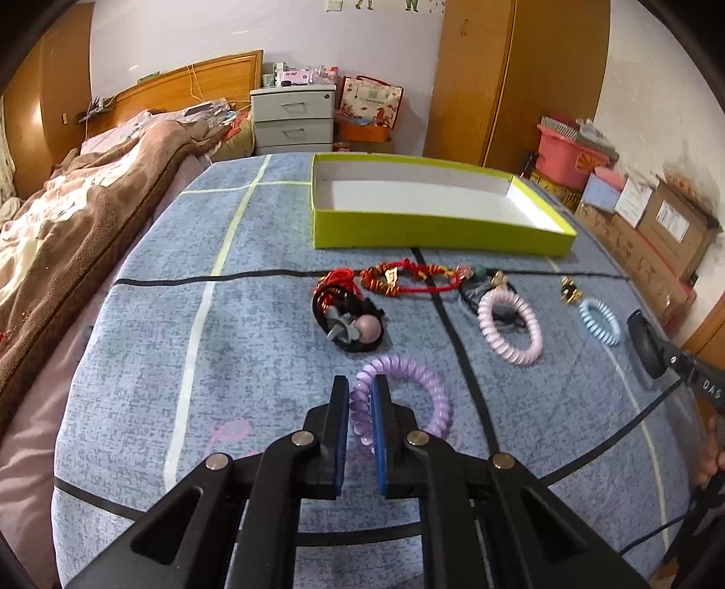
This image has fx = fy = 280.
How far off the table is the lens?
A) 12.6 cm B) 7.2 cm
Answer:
A
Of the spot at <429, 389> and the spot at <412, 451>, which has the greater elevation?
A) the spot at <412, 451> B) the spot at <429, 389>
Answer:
A
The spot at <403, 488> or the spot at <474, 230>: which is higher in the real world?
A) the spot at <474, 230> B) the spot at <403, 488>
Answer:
B
